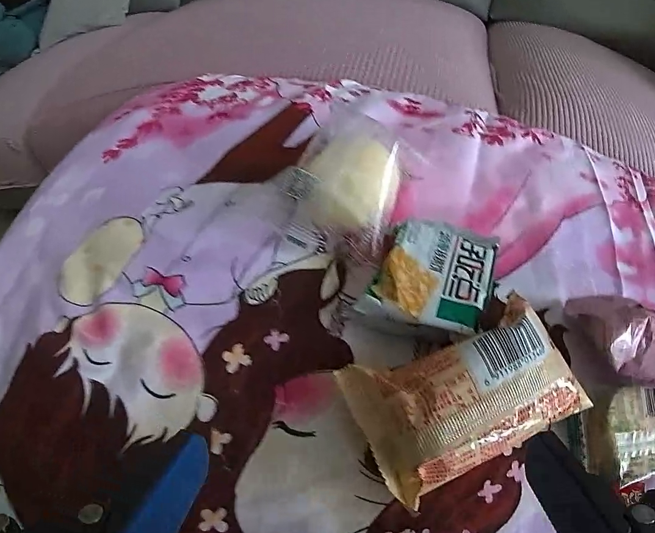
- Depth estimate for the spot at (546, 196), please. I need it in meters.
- 0.236 m.
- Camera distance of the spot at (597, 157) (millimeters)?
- Depth: 283 mm.
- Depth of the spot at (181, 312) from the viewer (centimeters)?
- That's 18.3 cm.
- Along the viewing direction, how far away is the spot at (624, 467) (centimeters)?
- I'd estimate 11.3 cm.
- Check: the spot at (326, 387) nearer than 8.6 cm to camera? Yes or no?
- No.
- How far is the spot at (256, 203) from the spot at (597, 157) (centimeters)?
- I get 31.2 cm.
